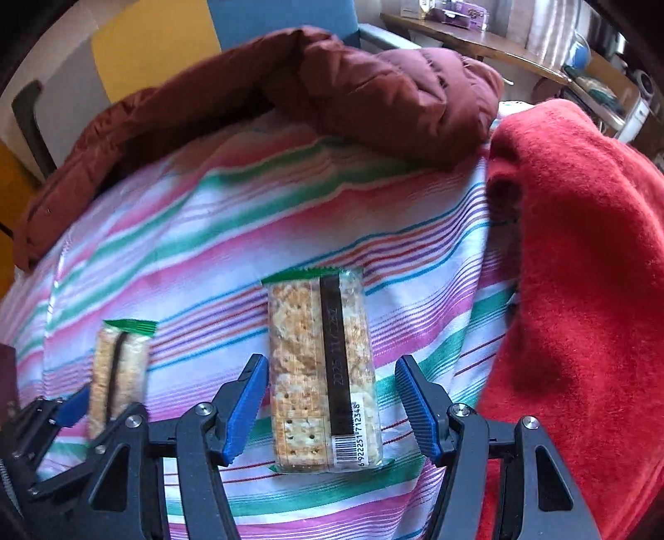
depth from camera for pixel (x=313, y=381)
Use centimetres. Around 10.9 centimetres
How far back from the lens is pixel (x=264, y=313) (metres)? Around 0.142 metres
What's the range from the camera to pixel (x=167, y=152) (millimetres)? Around 212 millimetres
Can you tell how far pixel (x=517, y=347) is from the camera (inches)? Around 3.7 inches
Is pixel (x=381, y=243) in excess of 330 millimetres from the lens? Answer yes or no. No
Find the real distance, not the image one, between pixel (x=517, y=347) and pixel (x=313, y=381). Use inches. Around 3.8 inches
